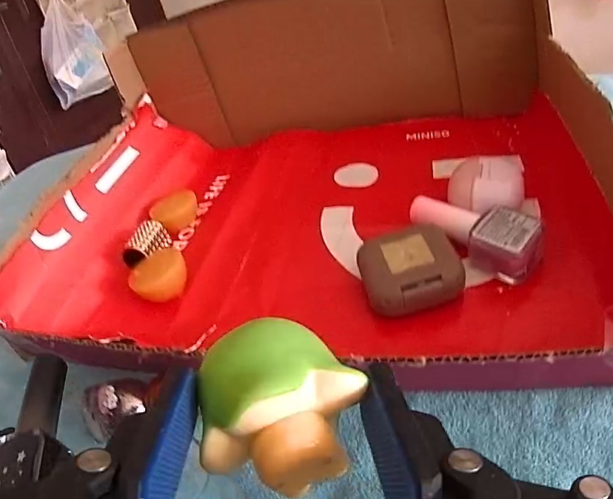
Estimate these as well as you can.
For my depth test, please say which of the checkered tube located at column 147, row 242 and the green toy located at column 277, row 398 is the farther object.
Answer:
checkered tube
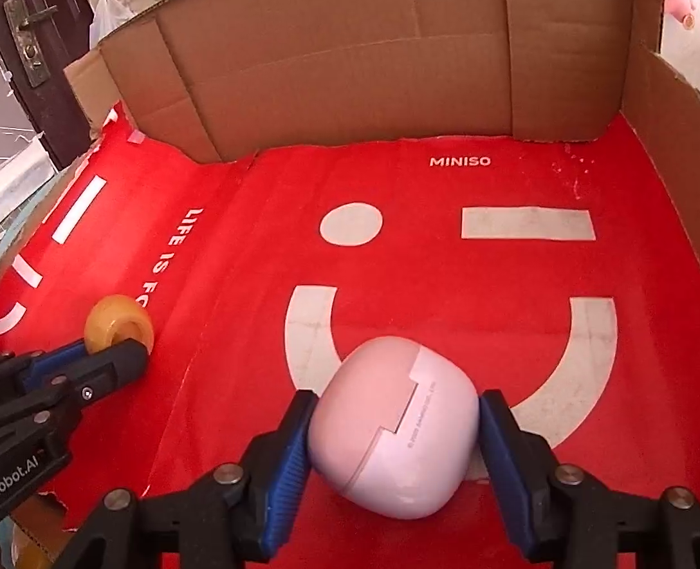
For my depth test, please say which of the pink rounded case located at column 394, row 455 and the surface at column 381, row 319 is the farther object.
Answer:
surface at column 381, row 319
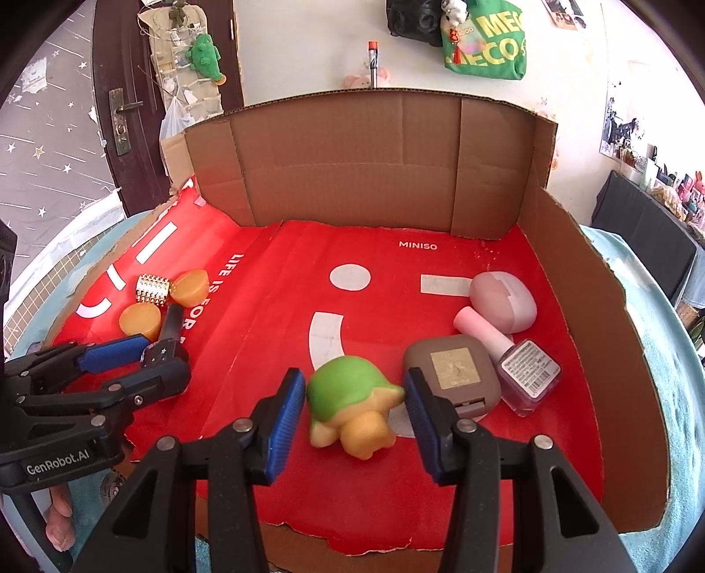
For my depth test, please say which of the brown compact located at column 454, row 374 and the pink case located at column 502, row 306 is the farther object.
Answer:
pink case
